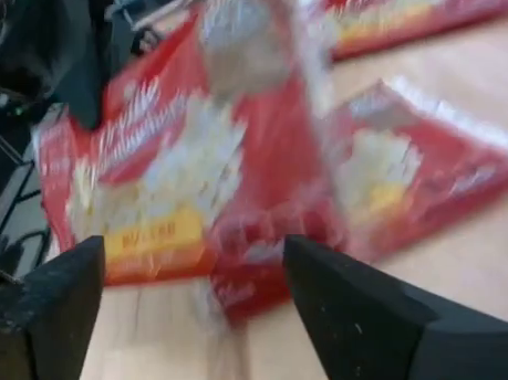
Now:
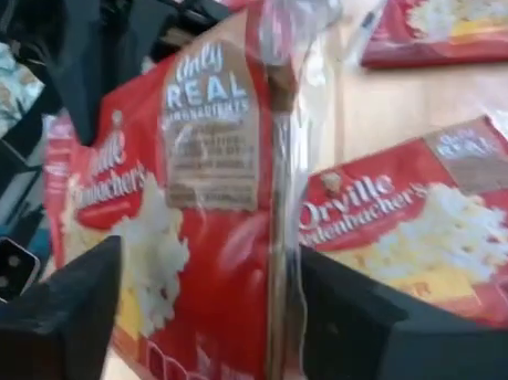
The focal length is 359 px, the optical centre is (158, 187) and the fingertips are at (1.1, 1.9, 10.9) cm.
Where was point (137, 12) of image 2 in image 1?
[116, 33]
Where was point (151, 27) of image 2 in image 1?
[128, 39]
